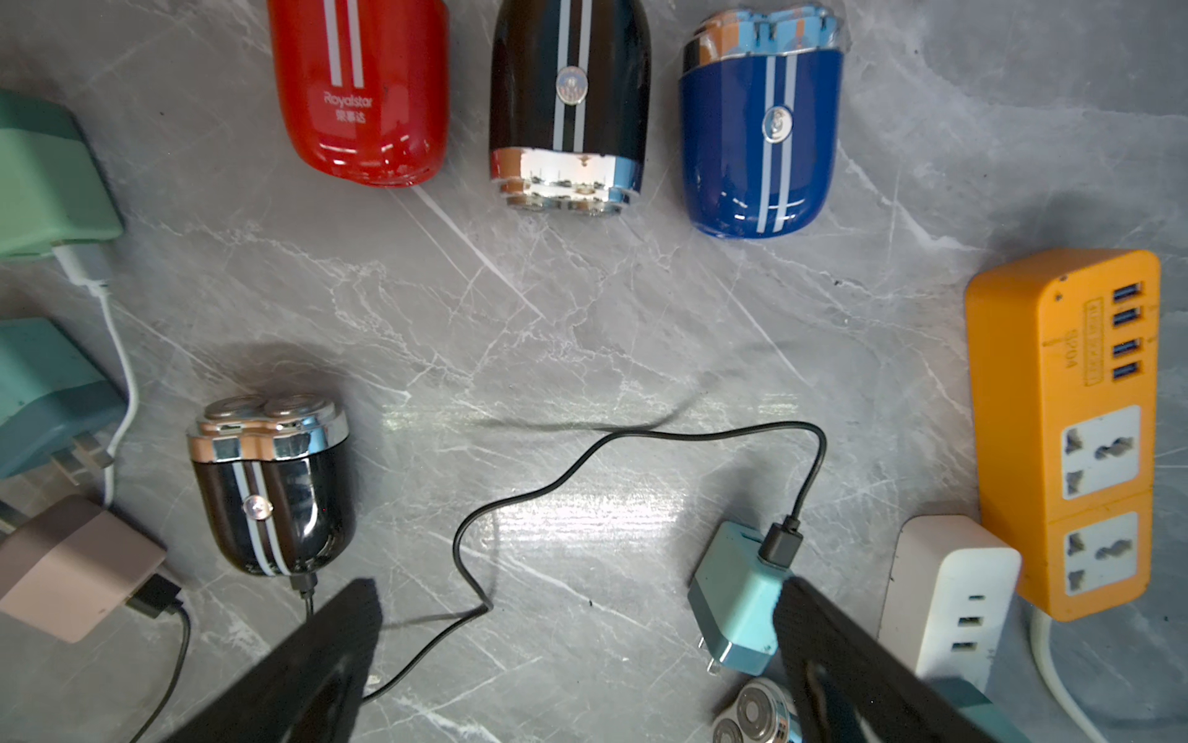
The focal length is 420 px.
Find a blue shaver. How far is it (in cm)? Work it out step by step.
Position in the image: (761, 81)
Edges: (682, 121), (837, 121)
Size in the image = 837 - 682 = 155 px
Real size ≈ 5.3 cm
Distance = focal length · real size / size in the image = 420 · 5.3 / 155 = 14.4 cm
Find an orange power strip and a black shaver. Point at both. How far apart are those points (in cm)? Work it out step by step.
Orange power strip: pixel (1062, 313), depth ≈ 16.3 cm
Black shaver: pixel (571, 57), depth ≈ 13.3 cm
Offset across the image ≈ 20.5 cm
Depth offset = 16.3 - 13.3 = 3.0 cm
Straight-line distance = √(offset across the image² + depth offset²) = √(20.5² + 3.0²) = 20.7 cm
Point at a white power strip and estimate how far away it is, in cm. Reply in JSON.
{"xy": [955, 568], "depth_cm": 19.4}
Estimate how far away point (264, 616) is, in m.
0.212
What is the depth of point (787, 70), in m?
0.137
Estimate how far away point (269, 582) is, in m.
0.208
